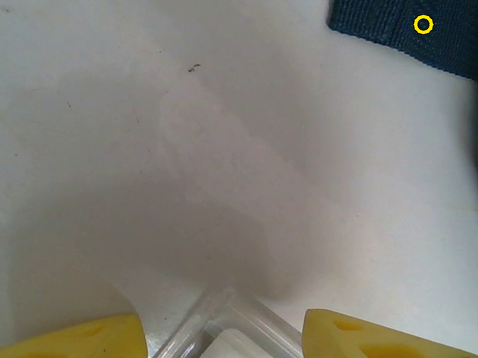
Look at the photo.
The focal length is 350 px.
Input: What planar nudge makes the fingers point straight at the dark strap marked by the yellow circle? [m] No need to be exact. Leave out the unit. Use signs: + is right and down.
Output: +0.06, -0.07
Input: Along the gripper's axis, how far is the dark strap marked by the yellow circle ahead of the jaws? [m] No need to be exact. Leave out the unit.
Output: 0.04
